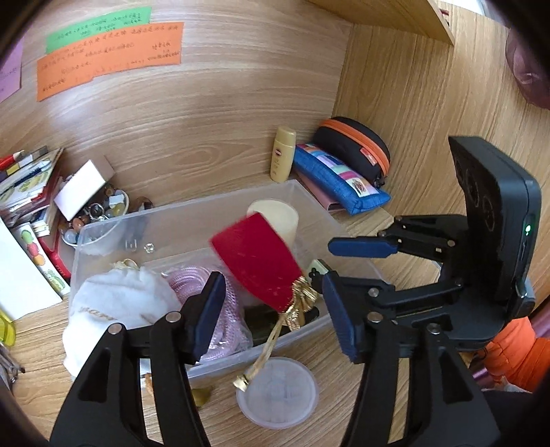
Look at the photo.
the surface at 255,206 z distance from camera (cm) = 22
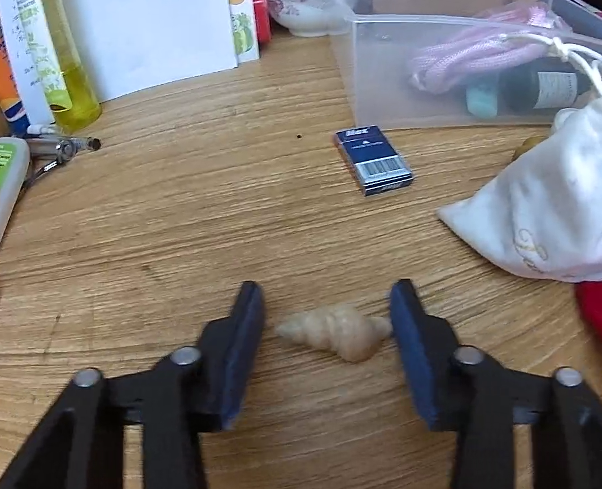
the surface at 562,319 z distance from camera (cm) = 11
